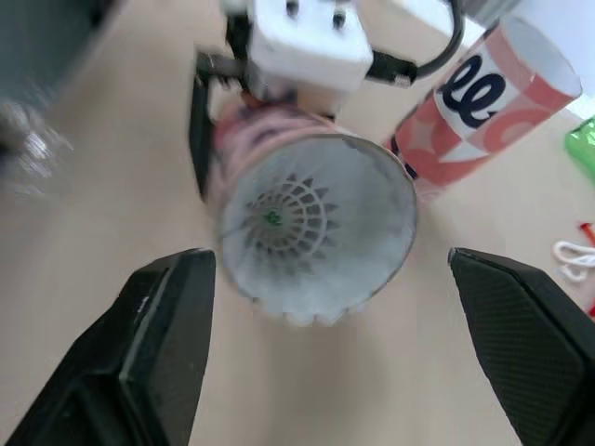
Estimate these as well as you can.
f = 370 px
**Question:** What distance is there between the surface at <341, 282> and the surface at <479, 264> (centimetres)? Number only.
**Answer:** 6.2

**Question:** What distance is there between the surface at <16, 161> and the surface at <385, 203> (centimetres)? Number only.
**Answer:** 19.3

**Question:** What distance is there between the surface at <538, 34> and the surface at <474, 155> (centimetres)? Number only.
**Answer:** 7.6

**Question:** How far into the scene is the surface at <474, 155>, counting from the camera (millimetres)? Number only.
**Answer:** 240

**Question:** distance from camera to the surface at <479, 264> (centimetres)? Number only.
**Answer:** 8.8

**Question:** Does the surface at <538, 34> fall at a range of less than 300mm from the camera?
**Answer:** yes

